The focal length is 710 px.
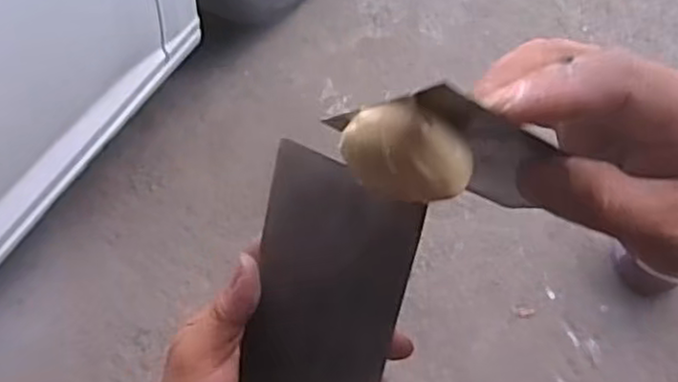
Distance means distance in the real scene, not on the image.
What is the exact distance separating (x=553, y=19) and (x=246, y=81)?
0.77m

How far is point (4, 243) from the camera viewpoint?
1.33 m

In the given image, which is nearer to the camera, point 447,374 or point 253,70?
point 447,374

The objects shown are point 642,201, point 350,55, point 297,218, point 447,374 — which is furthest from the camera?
point 350,55

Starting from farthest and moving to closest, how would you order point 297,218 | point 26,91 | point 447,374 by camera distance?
point 447,374
point 26,91
point 297,218

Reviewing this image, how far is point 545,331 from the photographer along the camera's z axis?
4.772 ft

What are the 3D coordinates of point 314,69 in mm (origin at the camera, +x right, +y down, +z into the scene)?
(-59, -296, 1745)

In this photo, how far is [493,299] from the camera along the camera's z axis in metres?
1.48

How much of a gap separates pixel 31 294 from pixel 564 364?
3.658 ft

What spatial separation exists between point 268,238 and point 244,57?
4.967 ft

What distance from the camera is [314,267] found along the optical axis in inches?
13.62

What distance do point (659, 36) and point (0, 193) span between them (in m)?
1.47

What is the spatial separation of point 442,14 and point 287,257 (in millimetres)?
1554

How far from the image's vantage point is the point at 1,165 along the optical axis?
122.6 cm

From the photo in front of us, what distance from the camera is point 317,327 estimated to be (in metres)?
0.36

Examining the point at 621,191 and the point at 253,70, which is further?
the point at 253,70

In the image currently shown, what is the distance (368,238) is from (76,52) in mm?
1013

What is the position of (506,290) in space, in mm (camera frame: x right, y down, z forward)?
(354, 210, 1479)

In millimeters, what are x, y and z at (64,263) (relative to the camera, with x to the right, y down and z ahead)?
(-588, 157, 1574)

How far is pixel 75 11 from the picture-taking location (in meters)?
1.17

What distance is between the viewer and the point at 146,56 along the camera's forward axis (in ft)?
4.56

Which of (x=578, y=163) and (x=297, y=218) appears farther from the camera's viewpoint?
(x=297, y=218)

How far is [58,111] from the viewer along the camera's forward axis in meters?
1.26
